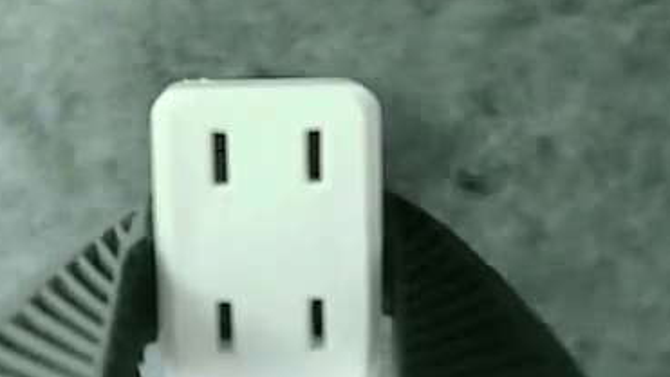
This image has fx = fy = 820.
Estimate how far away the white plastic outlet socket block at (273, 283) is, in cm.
10.0
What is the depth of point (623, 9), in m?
0.108
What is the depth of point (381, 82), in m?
0.110
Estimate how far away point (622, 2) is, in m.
0.107
